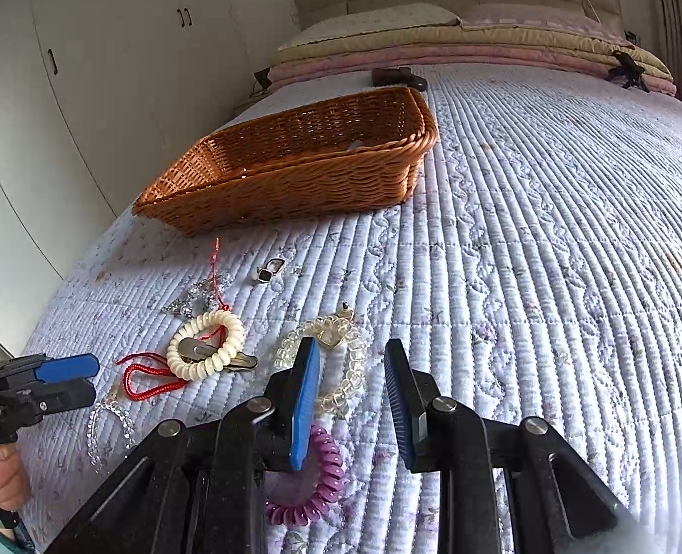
how far is the lilac quilted bedspread at (577, 261) from the spot at (120, 394) in real life
I need it in cm. Just the number. 32.9
What's the distance to the spot at (207, 88) from the camera position? I need it in cm. Just the number. 136.0
What's the depth of the orange wicker basket at (304, 187) in this frame? I need it in cm. Just the number. 21.6
What's the camera's distance to the quilt at (553, 286)? I need it in cm. Just the number. 15.0
